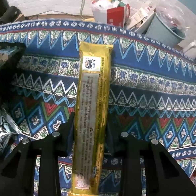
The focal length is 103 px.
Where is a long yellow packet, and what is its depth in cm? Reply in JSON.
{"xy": [92, 115], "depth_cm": 9.4}
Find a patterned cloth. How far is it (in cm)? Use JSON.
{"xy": [152, 85], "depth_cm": 14.5}
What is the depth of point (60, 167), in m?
0.112
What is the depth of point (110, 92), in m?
0.144
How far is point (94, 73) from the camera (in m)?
0.103
